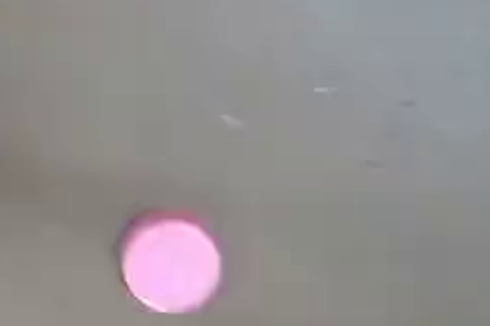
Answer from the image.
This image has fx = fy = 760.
1. What's the minimum gripper opening that fits around the pink cap at pixel [170, 258] (cm)? Round it.
4 cm.
